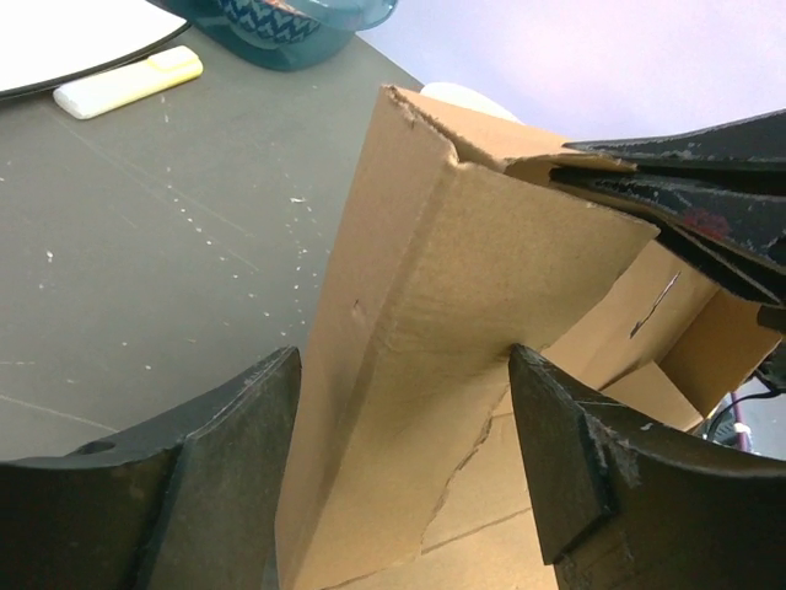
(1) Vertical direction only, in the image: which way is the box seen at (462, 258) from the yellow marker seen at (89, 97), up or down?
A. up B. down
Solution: B.
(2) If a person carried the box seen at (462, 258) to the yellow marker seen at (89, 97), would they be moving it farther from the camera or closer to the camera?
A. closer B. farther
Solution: B.
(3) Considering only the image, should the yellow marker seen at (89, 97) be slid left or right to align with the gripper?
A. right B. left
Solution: A.
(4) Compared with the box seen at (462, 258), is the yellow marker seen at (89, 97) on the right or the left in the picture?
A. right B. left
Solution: B.
